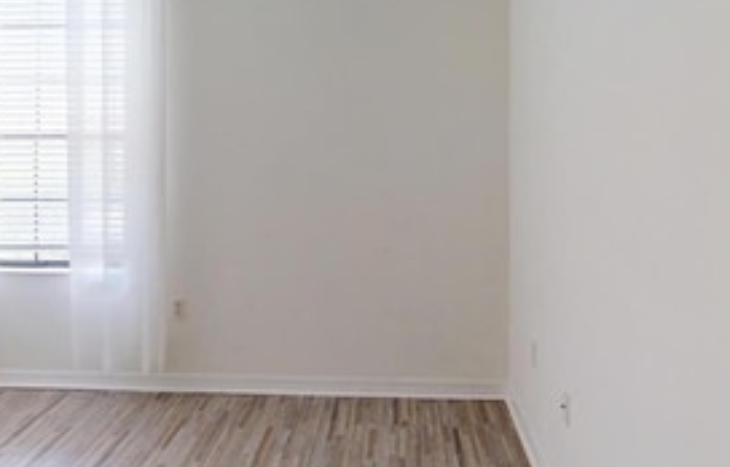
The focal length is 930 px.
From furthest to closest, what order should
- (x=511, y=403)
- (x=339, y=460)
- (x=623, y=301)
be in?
(x=511, y=403), (x=339, y=460), (x=623, y=301)

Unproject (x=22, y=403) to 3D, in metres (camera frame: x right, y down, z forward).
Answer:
(-1.74, 0.87, 4.65)

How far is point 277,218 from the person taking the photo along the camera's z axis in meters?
4.90

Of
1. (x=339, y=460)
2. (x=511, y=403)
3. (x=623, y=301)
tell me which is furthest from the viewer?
(x=511, y=403)

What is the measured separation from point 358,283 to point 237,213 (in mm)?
726

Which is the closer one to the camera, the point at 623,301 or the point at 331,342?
the point at 623,301

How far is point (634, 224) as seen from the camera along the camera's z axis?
7.70 ft

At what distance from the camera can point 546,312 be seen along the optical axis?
3.75 metres

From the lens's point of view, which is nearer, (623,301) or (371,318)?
(623,301)

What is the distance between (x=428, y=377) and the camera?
4.99m

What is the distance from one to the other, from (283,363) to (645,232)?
9.92 ft

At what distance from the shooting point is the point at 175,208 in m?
4.87

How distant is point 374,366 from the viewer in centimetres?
499

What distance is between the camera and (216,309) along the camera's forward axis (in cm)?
494

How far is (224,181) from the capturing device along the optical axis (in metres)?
4.87

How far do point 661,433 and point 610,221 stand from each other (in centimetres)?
67

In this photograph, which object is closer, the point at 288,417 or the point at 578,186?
the point at 578,186

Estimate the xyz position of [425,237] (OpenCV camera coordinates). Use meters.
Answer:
(0.29, 0.01, 4.93)

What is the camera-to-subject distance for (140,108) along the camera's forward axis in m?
4.66

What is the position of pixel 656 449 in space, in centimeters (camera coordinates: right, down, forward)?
(60, 45, 216)

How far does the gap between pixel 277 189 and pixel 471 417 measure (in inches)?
57.4

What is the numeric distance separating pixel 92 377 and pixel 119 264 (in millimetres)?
654

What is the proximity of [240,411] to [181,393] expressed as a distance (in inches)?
18.1
